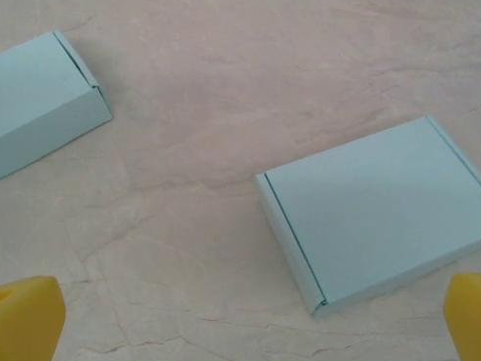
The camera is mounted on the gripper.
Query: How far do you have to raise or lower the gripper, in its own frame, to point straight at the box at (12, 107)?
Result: 39 mm down
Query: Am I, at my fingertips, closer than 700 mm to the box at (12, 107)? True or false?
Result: True
